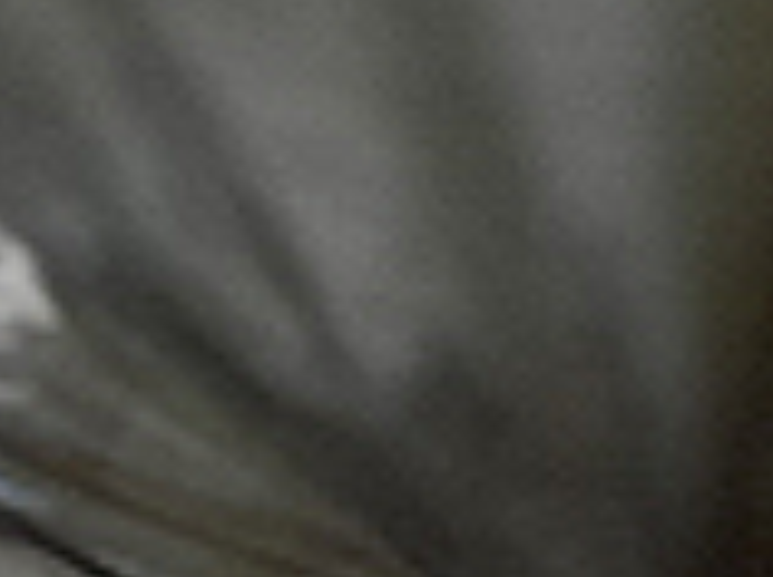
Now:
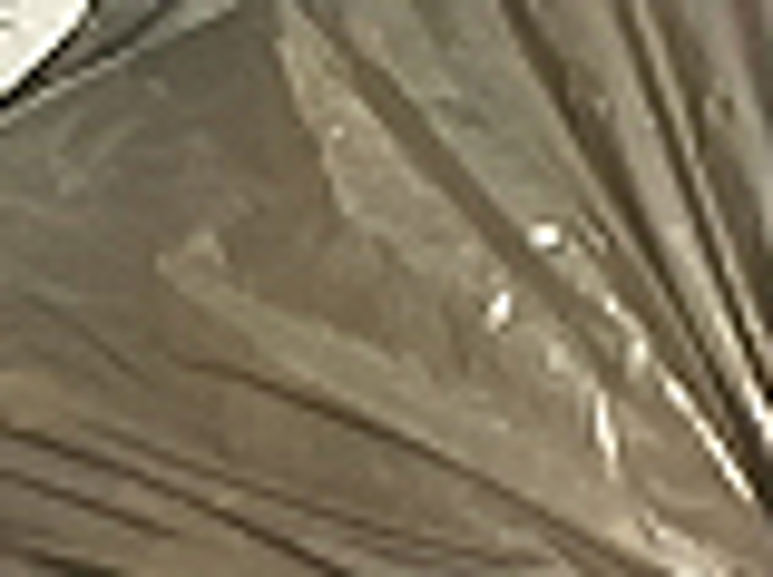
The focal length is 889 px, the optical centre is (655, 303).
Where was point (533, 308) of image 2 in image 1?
out of view
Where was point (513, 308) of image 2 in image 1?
out of view
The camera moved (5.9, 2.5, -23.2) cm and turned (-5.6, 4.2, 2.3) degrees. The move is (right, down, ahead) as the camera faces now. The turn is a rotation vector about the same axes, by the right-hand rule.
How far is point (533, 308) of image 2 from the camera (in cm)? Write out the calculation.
Match in image 1: out of view, so can't triangulate
Depth ≈ 11.9 cm
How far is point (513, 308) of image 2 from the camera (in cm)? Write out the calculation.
Match in image 1: out of view, so can't triangulate
Depth ≈ 11.9 cm
